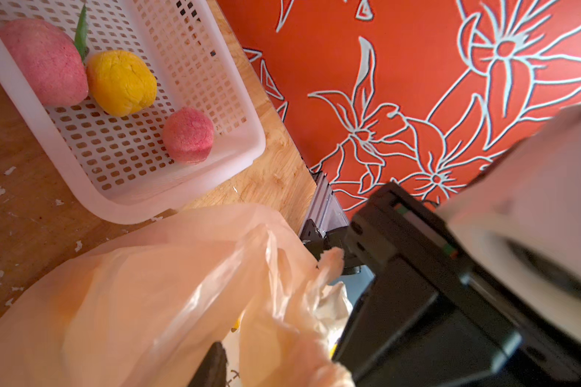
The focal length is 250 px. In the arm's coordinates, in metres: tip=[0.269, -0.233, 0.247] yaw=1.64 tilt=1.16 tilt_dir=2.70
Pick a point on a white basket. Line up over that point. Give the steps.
White basket: at (19, 107)
Spot straight below the gripper: (79, 350)
Offset right in the picture ≈ -0.099 m
Offset up in the picture ≈ 0.131 m
Picture right, in the arm's axes = (cos(yaw), sin(yaw)) = (cos(1.64), sin(1.64)) = (-0.069, 0.998)
Picture up, in the arm's axes = (-sin(yaw), cos(yaw)) = (-0.998, -0.069)
Move = offset right * picture right + offset up * picture up = -0.099 * (-0.069, 0.998) + 0.131 * (-0.998, -0.069) = (-0.124, -0.108) m
Target = tip + move = (0.269, -0.233) + (-0.124, -0.108) = (0.145, -0.341) m
Distance to move = sqrt((-0.124)^2 + (-0.108)^2) = 0.164 m
Already lined up (within 0.02 m)? 0.164 >= 0.02, so no
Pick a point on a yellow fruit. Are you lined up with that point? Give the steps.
Yellow fruit: at (121, 82)
Spot straight below the gripper: (79, 350)
Offset right in the picture ≈ -0.048 m (as if seen from straight overhead; perspective puts the point's pixel right of the landing spot)
Offset up in the picture ≈ 0.237 m
Picture right, in the arm's axes = (cos(yaw), sin(yaw)) = (cos(1.64), sin(1.64)) = (-0.069, 0.998)
Picture up, in the arm's axes = (-sin(yaw), cos(yaw)) = (-0.998, -0.069)
Move = offset right * picture right + offset up * picture up = -0.048 * (-0.069, 0.998) + 0.237 * (-0.998, -0.069) = (-0.233, -0.064) m
Target = tip + move = (0.269, -0.233) + (-0.233, -0.064) = (0.036, -0.297) m
Distance to move = sqrt((-0.233)^2 + (-0.064)^2) = 0.242 m
Lined up (within 0.02 m)? 0.242 >= 0.02, so no
